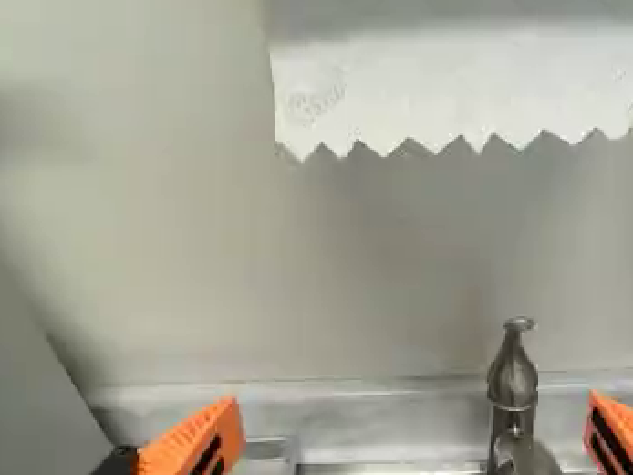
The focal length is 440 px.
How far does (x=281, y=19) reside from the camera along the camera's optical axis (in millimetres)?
232

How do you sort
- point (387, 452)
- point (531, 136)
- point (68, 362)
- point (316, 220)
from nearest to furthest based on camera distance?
1. point (531, 136)
2. point (316, 220)
3. point (387, 452)
4. point (68, 362)

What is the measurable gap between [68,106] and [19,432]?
0.313 m

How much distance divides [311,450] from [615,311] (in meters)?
0.416

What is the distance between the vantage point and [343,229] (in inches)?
18.35

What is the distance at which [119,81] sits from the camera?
460 millimetres

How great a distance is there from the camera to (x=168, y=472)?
0.132 meters

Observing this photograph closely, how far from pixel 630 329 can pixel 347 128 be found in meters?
0.430

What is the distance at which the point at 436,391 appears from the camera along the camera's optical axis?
1.621 feet

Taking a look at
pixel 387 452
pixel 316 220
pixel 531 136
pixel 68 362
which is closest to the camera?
pixel 531 136

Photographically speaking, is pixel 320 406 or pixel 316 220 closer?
pixel 316 220

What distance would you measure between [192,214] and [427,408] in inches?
13.63

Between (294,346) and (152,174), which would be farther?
(294,346)

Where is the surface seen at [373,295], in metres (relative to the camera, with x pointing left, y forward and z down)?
(-0.063, 0.488, 0.065)

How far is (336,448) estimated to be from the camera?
545mm

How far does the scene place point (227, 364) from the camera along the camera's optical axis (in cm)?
57.0

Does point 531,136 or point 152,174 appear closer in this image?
point 531,136

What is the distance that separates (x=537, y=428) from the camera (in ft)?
1.552

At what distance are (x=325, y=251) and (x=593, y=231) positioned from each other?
282 millimetres

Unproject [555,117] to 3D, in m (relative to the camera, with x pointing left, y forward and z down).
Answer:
(-0.115, 0.203, -0.059)

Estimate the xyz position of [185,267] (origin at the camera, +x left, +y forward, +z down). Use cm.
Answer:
(14.2, 52.6, 3.7)

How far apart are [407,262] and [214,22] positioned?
273 millimetres

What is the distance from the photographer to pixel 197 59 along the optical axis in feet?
1.427
